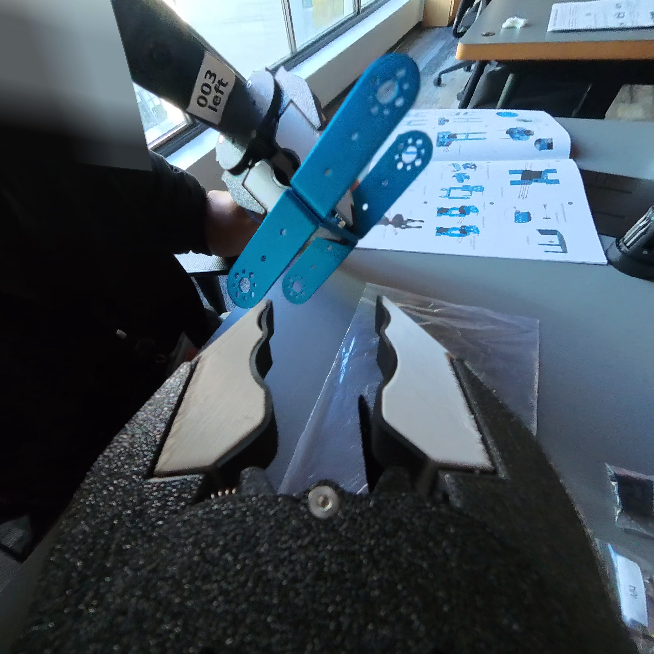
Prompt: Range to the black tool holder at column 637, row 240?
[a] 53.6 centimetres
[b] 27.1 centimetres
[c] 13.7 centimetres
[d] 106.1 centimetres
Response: b

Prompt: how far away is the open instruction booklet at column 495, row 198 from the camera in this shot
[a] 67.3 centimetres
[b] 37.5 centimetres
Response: b

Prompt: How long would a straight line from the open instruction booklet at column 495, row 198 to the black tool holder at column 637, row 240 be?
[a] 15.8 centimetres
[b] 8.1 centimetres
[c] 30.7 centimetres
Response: a

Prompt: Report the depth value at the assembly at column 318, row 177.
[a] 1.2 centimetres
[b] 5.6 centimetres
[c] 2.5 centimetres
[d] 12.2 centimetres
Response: d

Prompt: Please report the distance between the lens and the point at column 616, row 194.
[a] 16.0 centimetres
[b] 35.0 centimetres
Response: b

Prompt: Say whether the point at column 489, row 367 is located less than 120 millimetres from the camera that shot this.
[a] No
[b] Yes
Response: a

